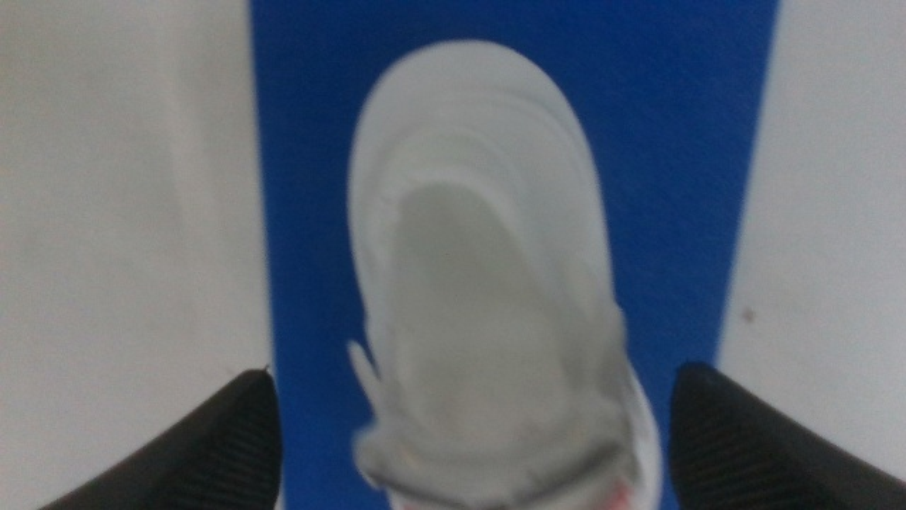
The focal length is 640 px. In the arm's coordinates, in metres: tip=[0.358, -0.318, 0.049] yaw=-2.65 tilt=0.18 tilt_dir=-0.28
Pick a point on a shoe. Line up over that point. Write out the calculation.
Shoe: at (482, 269)
Going straight down, the gripper lands at: (490, 355)
Gap right in the image: about 0.000 m
Gap up in the image: about 0.021 m
Image right, in the arm's axes = (cos(yaw), sin(yaw)) = (cos(-2.65), sin(-2.65)) = (-0.882, -0.472)
Image up, in the arm's axes = (-sin(yaw), cos(yaw)) = (0.472, -0.882)
Move = gap right * image right + gap up * image up = 0.000 * (-0.882, -0.472) + 0.021 * (0.472, -0.882) = (0.010, -0.019) m
New position = tip + move = (0.358, -0.318) + (0.010, -0.019) = (0.368, -0.337) m
Distance to move = sqrt(0.010^2 + (-0.019)^2) = 0.021 m
Already lined up (within 0.02 m)? 0.021 >= 0.02, so no
